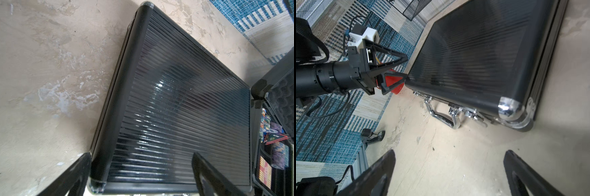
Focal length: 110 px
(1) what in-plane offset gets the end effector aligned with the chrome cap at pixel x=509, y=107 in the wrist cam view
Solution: 4.9 centimetres to the right; 3.5 centimetres up
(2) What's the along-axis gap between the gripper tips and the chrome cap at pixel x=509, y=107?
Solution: 1.9 centimetres
